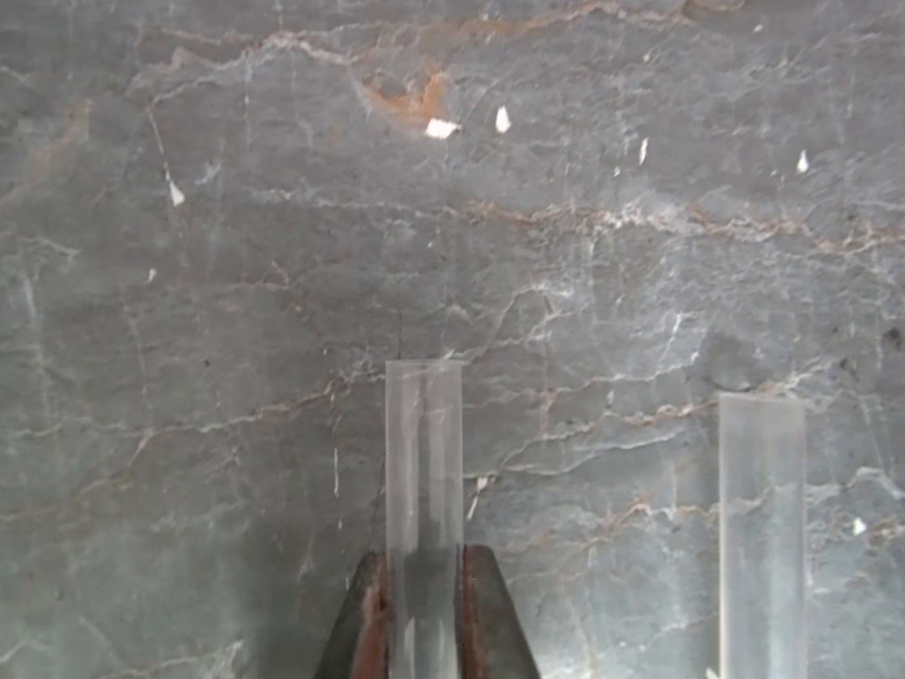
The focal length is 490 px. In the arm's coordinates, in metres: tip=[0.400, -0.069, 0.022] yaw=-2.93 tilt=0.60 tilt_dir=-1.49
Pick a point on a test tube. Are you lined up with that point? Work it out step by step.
Test tube: pixel (761, 425)
Spot straight below the gripper: (424, 568)
Error right in the image ≈ 0.074 m
Error up in the image ≈ 0.027 m
Image right, in the arm's axes = (cos(yaw), sin(yaw)) = (cos(-2.93), sin(-2.93)) = (-0.978, -0.210)
Image up, in the arm's axes = (-sin(yaw), cos(yaw)) = (0.210, -0.978)
Move = error right · image right + error up · image up = 0.074 · (-0.978, -0.210) + 0.027 · (0.210, -0.978) = (-0.067, -0.042) m
Goal = tip + move = (0.400, -0.069) + (-0.067, -0.042) = (0.333, -0.111) m
Distance to move = √((-0.067)² + (-0.042)²) = 0.079 m
Lined up (within 0.02 m)? 0.079 ≥ 0.02, so no
